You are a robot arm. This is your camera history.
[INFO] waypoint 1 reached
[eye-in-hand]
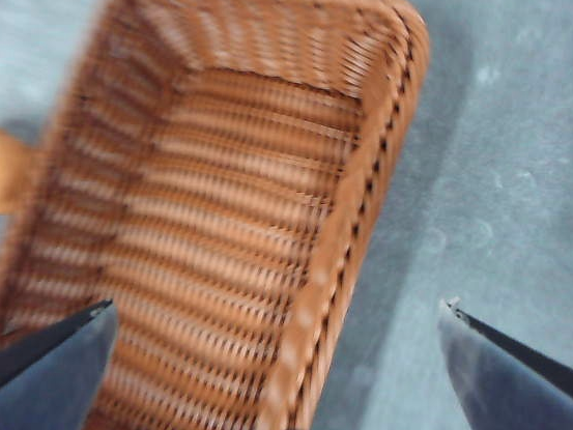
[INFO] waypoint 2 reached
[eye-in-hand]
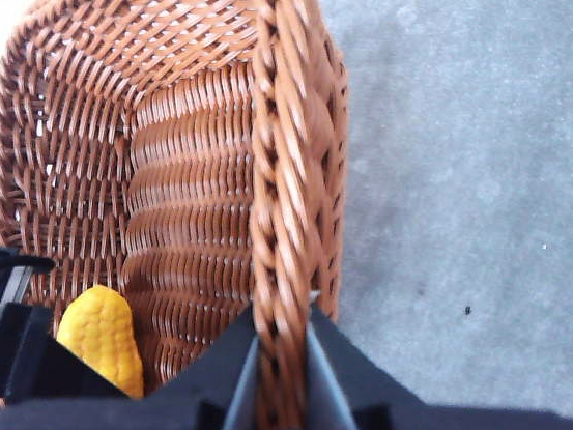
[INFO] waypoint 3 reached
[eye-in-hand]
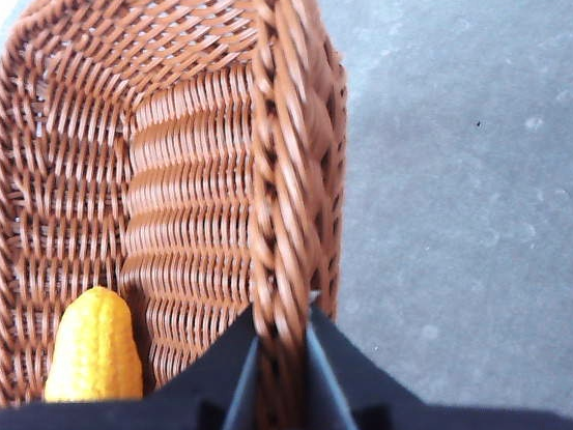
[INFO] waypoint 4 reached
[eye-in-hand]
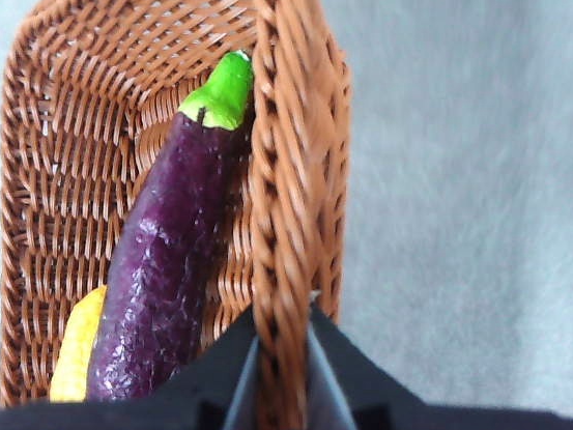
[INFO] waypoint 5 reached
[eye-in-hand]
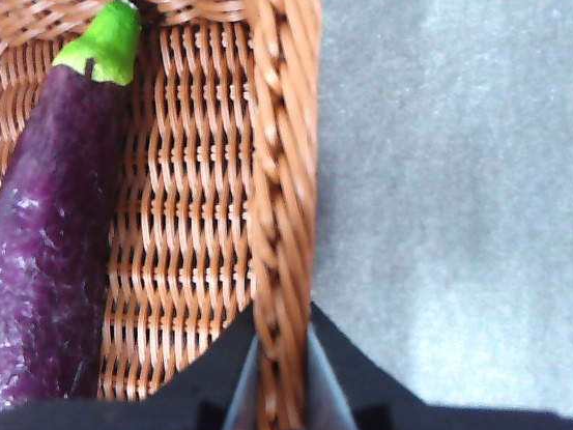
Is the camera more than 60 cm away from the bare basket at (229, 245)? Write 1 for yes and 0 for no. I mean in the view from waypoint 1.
0
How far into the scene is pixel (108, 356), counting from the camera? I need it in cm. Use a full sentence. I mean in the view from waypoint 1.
The camera sees pixel (108, 356) at a depth of 10.3 cm.
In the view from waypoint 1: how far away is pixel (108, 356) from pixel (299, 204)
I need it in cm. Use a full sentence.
The actual distance between pixel (299, 204) and pixel (108, 356) is close to 17.8 cm.
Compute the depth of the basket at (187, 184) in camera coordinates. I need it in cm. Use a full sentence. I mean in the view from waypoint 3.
The basket at (187, 184) sits 22.5 cm from the camera.
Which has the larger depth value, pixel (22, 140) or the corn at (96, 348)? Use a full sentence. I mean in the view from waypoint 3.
Of pixel (22, 140) and the corn at (96, 348), the more distant from the viewpoint is pixel (22, 140).
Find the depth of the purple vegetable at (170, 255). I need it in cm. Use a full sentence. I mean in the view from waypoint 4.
From the lens, the purple vegetable at (170, 255) is about 18.9 cm away.
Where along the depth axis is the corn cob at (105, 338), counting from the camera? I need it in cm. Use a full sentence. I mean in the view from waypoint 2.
The range from the camera to the corn cob at (105, 338) is 22.5 cm.
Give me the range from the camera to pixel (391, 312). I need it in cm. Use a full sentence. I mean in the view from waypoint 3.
Pixel (391, 312) is at a depth of 35.0 cm.
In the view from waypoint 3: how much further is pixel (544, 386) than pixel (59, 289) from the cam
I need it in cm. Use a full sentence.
Along the viewing axis, pixel (544, 386) lies beyond pixel (59, 289) by 5.4 cm.
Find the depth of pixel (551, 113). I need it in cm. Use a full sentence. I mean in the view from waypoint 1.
Pixel (551, 113) is at a depth of 25.4 cm.
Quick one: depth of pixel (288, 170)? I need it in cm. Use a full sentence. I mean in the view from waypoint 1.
Seen from the camera, pixel (288, 170) lies at a depth of 27.7 cm.
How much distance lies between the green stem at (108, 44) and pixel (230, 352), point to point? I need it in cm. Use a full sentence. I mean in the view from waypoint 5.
From the green stem at (108, 44) to pixel (230, 352) it is 10.6 cm.
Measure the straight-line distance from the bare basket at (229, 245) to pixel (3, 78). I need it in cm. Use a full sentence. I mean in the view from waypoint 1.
The straight-line distance between the bare basket at (229, 245) and pixel (3, 78) is 23.5 cm.
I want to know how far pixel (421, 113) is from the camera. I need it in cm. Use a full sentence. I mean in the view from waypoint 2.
Pixel (421, 113) lies at roughly 25.5 cm from the camera.
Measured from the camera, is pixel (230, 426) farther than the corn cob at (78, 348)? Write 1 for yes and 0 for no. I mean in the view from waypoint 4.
0
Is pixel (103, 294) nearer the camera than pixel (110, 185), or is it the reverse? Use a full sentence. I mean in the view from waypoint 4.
When pixel (103, 294) and pixel (110, 185) are compared by distance to the camera, the closer is pixel (103, 294).
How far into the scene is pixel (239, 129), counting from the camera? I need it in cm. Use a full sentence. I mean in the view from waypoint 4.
The camera is separated from pixel (239, 129) by 21.1 cm.
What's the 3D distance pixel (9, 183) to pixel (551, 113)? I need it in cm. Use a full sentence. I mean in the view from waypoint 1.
Pixel (551, 113) lies at a distance from pixel (9, 183) of about 31.5 cm.
